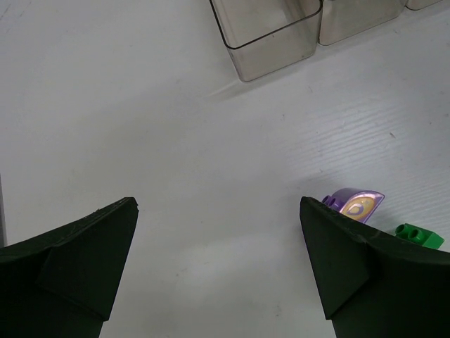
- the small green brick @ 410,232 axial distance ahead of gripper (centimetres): 0.7
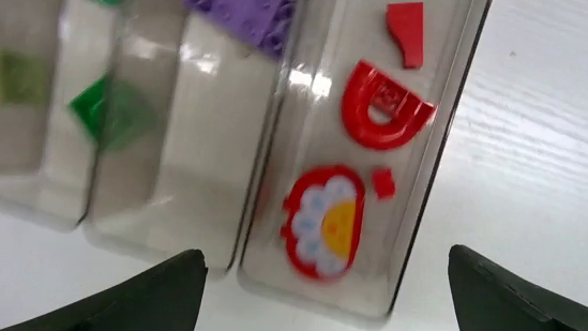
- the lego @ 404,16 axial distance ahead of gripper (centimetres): 13.8
